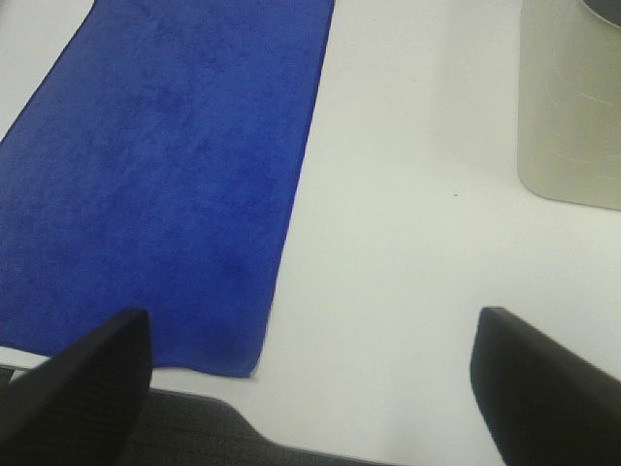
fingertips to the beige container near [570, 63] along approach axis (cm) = 26
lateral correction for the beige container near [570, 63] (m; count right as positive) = 0.19
